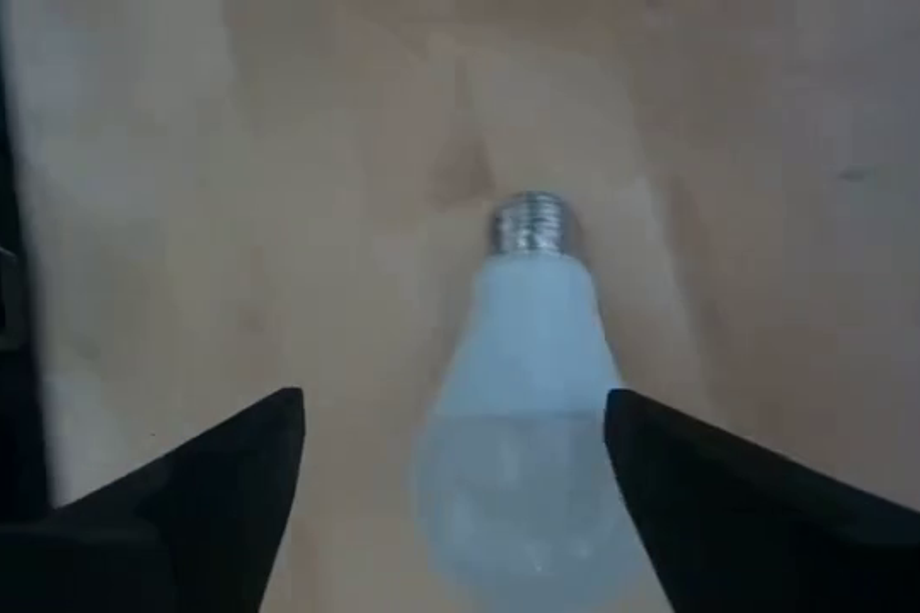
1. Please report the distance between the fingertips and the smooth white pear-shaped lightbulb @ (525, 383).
0.046 meters.
